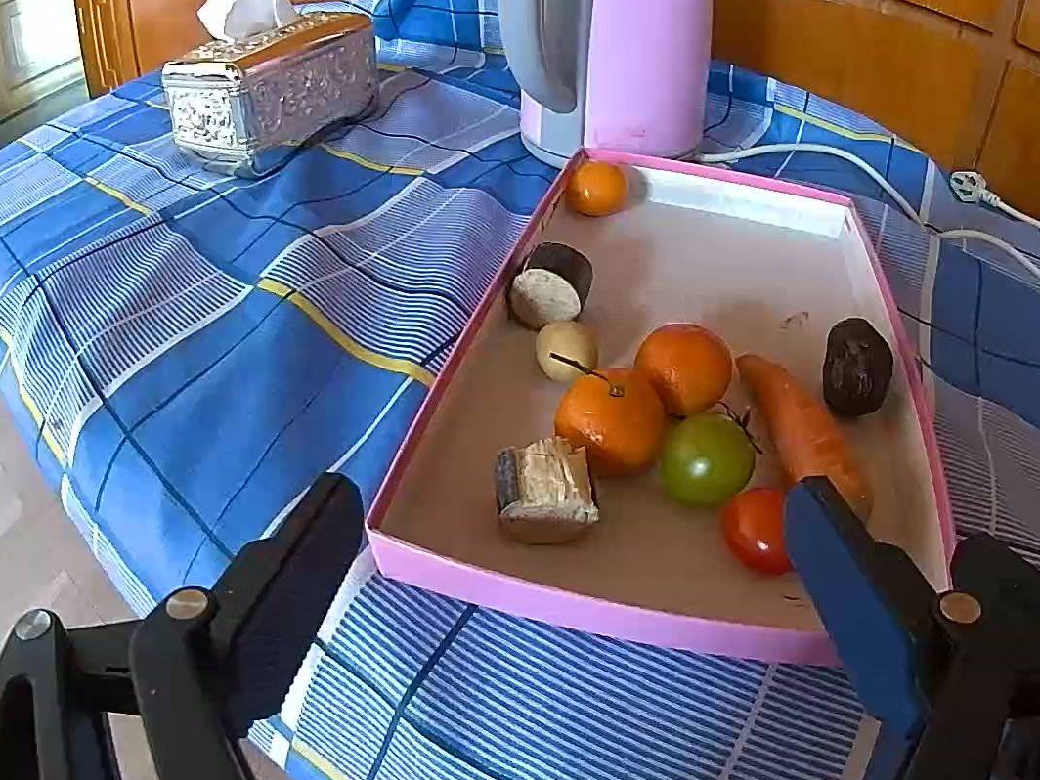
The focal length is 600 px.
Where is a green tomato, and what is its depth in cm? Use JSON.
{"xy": [710, 458], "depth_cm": 19.0}
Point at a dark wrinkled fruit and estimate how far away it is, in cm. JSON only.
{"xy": [856, 374], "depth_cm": 22.6}
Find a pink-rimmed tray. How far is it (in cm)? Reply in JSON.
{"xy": [758, 260], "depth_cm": 33.9}
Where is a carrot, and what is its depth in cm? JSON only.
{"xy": [807, 441], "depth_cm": 19.9}
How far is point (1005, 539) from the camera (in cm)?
19.3
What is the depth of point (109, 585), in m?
0.197
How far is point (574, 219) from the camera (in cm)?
35.4
